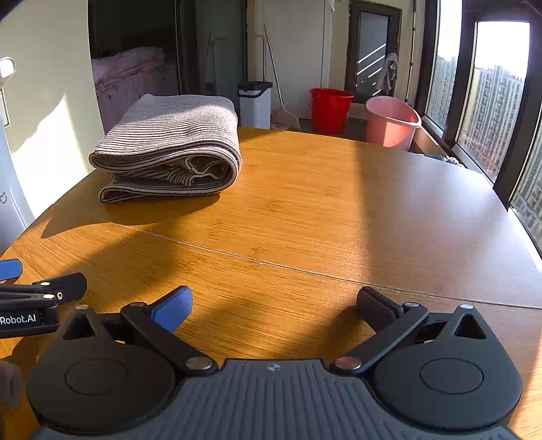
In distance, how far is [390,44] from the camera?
151.4 centimetres

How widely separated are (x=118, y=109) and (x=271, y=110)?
118.8 cm

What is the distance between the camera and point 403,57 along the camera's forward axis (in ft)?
5.002

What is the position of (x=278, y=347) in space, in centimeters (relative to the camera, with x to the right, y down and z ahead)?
(0.1, 6.3, 12.6)

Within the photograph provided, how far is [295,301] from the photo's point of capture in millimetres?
149

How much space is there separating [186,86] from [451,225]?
4.844ft

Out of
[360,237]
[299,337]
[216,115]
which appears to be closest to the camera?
[299,337]

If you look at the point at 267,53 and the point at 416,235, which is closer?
the point at 416,235

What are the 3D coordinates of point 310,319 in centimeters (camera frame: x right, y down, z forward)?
(2.0, 5.2, 14.0)

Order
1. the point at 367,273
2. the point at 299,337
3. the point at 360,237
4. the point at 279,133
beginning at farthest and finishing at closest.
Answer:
the point at 279,133
the point at 360,237
the point at 367,273
the point at 299,337

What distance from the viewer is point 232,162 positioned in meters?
0.216

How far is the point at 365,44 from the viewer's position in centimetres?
158.6

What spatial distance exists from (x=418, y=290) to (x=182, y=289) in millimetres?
153

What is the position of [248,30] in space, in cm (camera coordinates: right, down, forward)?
(-23.1, -167.4, 161.1)

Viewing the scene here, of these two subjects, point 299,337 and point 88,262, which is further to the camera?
point 88,262

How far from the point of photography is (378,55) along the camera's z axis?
162.7cm

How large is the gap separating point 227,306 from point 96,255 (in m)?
0.129

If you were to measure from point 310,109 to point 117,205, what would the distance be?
82.85 inches

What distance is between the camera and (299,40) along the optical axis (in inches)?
64.10

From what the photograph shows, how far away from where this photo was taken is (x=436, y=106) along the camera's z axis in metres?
1.534

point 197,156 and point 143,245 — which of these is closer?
point 143,245

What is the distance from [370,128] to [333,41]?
0.869 metres

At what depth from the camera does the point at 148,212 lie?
219 millimetres
